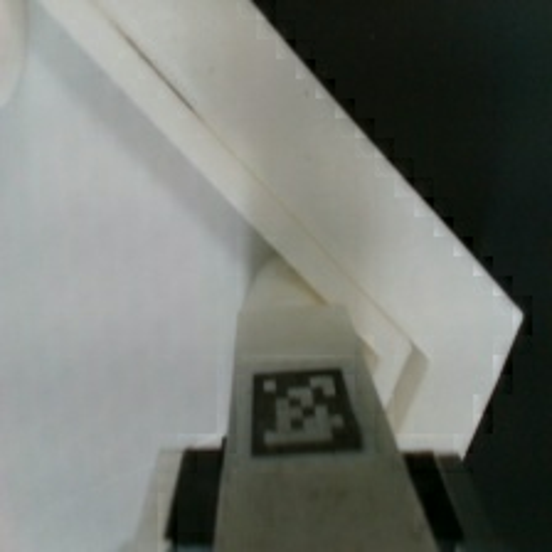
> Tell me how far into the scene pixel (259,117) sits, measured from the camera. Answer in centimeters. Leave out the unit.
10.2
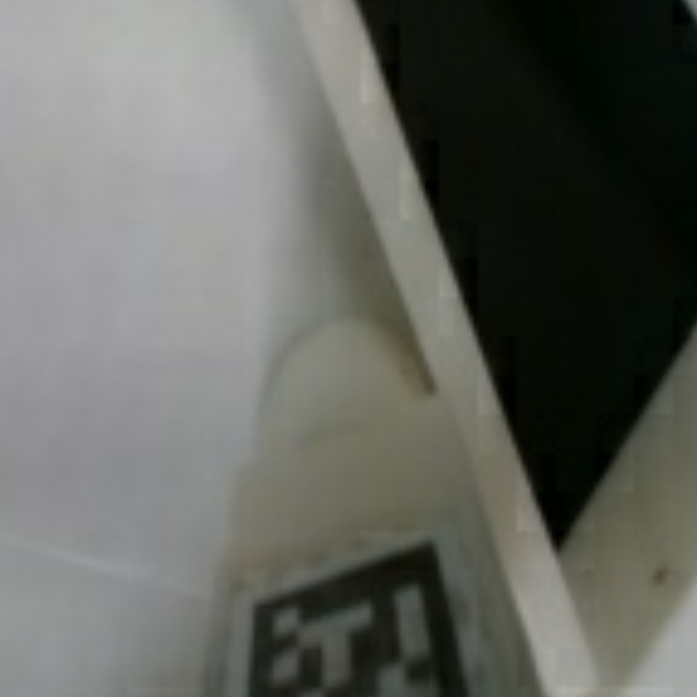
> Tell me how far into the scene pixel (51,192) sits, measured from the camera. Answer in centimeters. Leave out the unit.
13.2
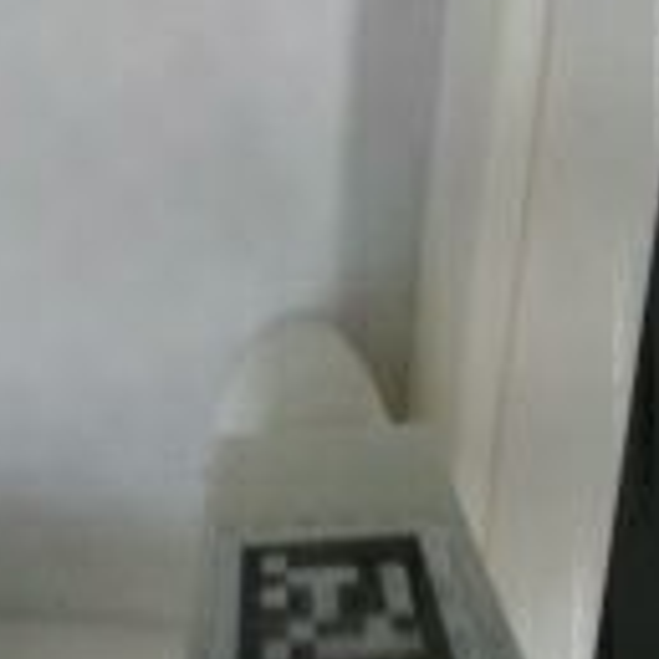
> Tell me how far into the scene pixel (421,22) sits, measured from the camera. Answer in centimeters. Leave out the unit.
14.0
